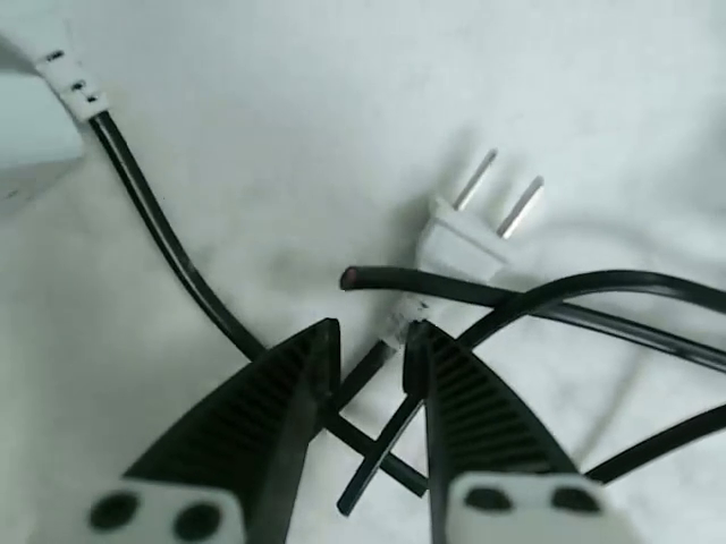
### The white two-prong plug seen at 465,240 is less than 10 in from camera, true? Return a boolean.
True

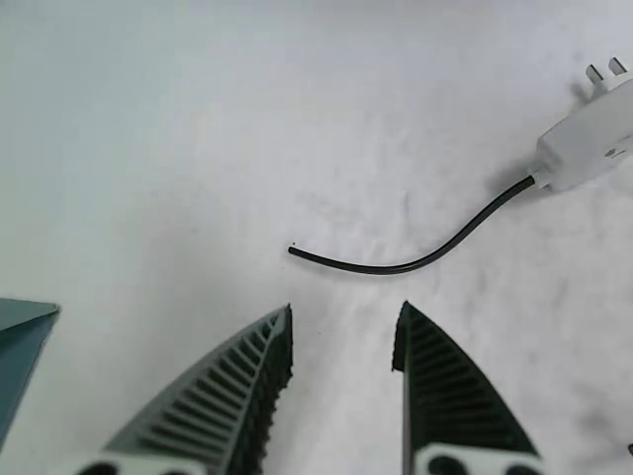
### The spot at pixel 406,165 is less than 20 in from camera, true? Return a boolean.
True

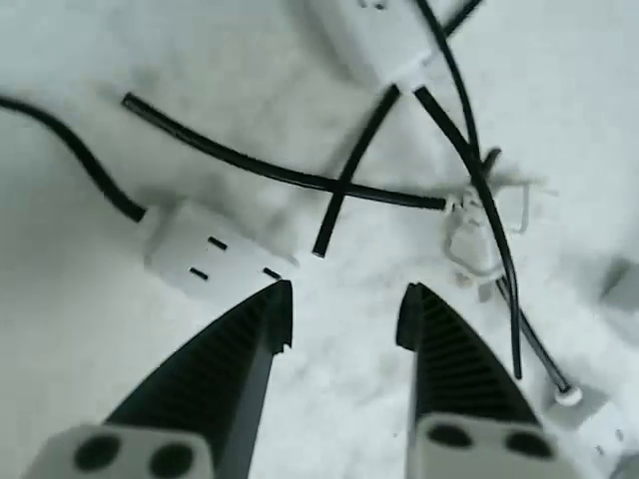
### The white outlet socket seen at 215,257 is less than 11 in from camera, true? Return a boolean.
True

